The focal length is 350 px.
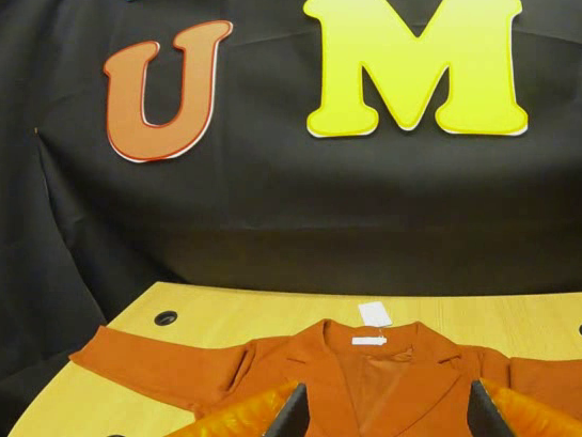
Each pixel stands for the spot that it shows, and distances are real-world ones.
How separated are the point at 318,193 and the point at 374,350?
0.998 ft

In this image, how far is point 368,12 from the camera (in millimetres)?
445

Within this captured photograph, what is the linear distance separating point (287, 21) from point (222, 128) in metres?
0.235

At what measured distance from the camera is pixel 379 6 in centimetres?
43.6

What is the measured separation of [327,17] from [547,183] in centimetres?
47.7

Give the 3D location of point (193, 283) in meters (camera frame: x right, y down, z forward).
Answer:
(-0.241, 0.168, 0.791)

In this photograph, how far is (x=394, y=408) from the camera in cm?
35.9

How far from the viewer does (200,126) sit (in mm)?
593

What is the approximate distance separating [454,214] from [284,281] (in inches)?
14.61

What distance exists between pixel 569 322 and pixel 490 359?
211 millimetres

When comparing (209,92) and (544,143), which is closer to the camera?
(544,143)

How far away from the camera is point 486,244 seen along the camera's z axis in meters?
0.526

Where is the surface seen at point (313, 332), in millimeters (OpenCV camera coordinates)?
(30, 215, 542)

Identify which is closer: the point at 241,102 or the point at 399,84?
the point at 399,84

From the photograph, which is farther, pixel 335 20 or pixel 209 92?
pixel 209 92

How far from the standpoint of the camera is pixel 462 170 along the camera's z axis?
1.578 ft

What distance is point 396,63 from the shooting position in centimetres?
46.1

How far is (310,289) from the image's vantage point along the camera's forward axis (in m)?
0.687

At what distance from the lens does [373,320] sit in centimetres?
57.2

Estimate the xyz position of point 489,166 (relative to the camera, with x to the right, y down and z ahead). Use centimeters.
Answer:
(30.4, -10.1, 46.5)

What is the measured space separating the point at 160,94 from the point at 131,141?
0.407 ft
